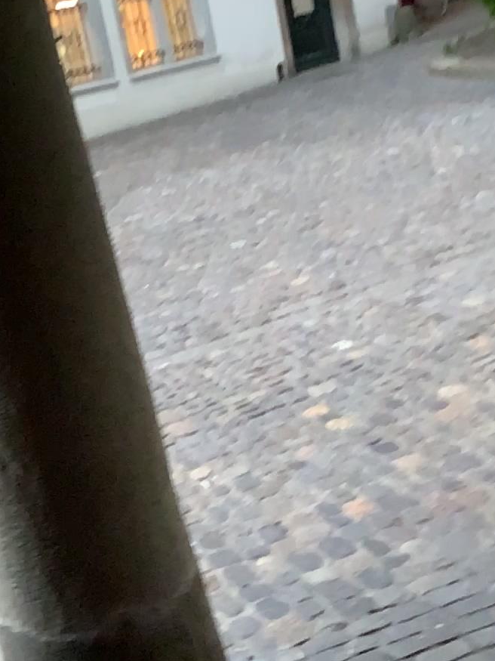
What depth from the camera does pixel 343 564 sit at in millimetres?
3156

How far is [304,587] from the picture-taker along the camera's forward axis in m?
3.07

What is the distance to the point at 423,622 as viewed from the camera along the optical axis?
2.78 meters

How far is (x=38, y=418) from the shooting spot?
206 centimetres

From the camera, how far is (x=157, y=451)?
7.23 feet

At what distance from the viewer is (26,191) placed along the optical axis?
78.3 inches

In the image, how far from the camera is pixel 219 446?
169 inches

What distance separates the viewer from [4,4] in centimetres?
197
